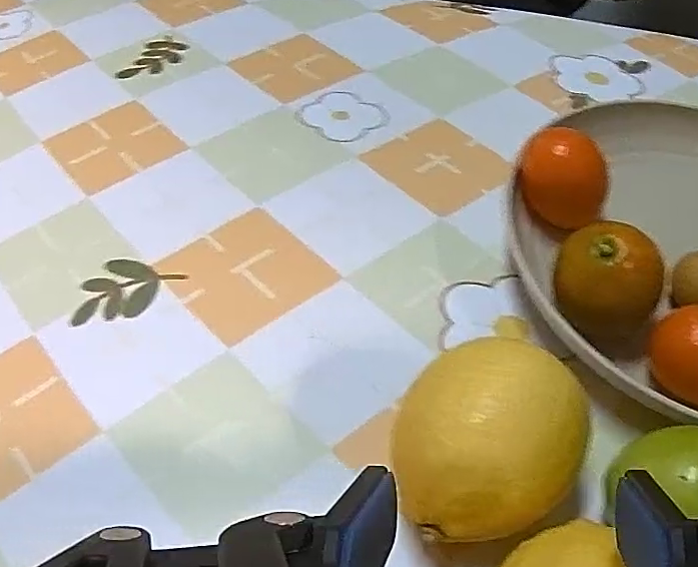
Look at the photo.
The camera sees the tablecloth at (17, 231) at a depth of 30.9 cm.
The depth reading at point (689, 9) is 117.2 cm.
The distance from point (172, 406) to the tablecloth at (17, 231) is 12.0 cm.
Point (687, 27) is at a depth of 120.1 cm.
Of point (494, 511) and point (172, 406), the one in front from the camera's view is point (494, 511).
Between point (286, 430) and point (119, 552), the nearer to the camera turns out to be point (119, 552).
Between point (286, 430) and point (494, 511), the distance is 8.4 cm.
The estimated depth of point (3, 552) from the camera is 21.6 cm.
